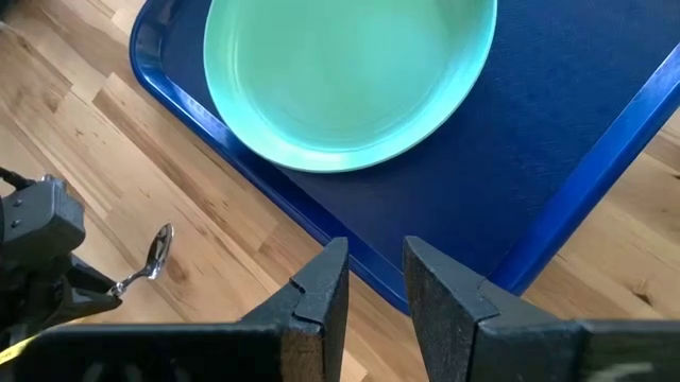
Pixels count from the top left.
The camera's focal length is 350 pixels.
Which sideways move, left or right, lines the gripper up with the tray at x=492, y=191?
right
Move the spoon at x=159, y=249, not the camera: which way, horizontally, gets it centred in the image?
right
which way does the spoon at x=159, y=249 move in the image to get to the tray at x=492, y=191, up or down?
up
